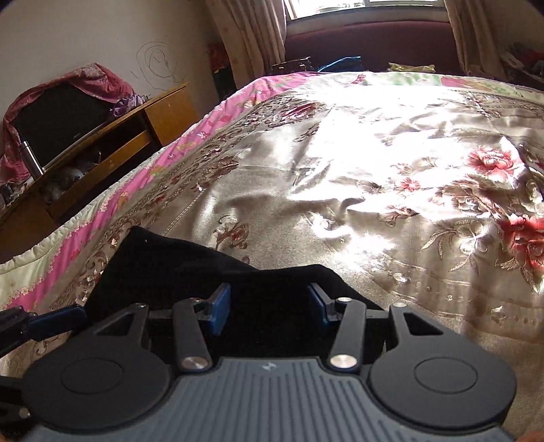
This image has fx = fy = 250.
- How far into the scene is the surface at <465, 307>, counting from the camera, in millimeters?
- Roughly 144 millimetres from the viewpoint.
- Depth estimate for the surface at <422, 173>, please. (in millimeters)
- 275 millimetres or so.
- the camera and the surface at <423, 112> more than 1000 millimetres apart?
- nope
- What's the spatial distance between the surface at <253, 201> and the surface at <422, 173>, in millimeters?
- Just about 223 millimetres.
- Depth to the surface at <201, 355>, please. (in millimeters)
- Maybe 59 millimetres.
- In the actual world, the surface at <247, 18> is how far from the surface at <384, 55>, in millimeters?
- roughly 1165 millimetres
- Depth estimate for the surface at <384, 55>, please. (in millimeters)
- It's about 1422 millimetres away.
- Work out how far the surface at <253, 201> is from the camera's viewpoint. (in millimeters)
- 319 millimetres or so.
